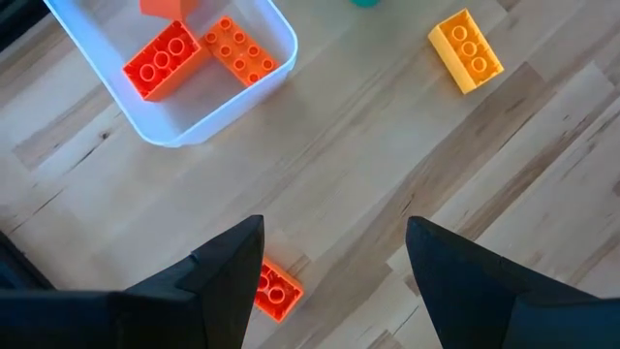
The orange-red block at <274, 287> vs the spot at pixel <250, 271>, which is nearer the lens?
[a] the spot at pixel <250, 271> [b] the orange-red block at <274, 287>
a

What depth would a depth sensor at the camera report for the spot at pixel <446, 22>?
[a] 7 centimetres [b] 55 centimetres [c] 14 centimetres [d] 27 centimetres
d

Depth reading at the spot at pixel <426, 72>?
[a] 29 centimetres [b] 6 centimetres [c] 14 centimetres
a

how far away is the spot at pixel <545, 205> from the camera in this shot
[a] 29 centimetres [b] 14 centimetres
a

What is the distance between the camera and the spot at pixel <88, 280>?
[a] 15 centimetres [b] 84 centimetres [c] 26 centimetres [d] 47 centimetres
c

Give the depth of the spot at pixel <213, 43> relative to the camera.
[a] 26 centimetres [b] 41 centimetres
a

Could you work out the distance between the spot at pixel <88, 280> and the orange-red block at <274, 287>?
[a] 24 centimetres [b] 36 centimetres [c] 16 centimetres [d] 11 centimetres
c

